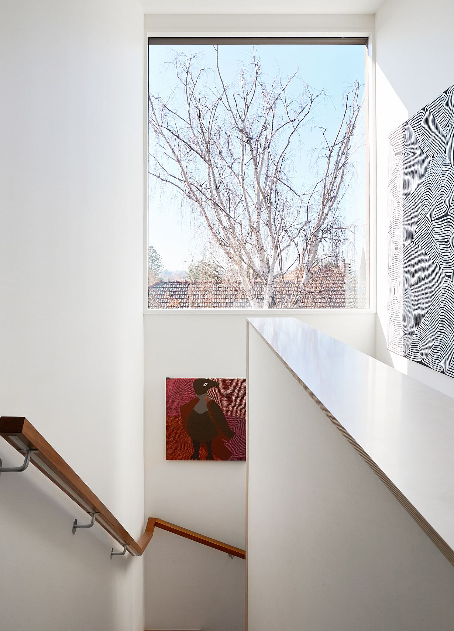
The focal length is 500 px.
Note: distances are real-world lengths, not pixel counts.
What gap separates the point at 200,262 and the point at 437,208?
1.96 meters

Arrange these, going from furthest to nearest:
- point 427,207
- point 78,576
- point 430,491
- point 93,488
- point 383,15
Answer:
1. point 383,15
2. point 427,207
3. point 93,488
4. point 78,576
5. point 430,491

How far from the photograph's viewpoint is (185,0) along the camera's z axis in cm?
377

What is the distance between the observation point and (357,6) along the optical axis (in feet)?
12.9

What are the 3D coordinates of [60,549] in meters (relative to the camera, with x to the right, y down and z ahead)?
(-0.59, 0.84, 1.77)

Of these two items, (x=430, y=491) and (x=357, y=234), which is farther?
(x=357, y=234)

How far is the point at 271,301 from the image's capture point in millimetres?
4252

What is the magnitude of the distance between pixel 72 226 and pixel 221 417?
2.62 meters

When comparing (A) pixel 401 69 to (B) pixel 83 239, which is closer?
(B) pixel 83 239

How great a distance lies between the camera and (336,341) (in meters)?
1.97

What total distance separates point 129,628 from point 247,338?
216 centimetres

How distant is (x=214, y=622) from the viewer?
4.24 meters

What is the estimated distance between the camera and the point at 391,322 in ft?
12.5

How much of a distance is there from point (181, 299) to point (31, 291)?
273 centimetres

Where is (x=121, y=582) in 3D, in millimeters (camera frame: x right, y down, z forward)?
(-662, 1674, 3100)

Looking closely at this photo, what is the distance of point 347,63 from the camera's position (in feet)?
13.7

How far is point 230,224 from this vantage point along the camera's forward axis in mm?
4258

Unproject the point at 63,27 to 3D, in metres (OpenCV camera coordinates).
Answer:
(-0.60, -1.05, 1.84)

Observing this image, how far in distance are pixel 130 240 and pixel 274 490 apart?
2.16 metres

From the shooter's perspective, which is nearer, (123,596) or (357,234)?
(123,596)

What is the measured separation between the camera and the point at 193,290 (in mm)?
4247

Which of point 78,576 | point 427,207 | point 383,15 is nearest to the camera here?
point 78,576

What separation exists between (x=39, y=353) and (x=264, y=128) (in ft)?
10.6
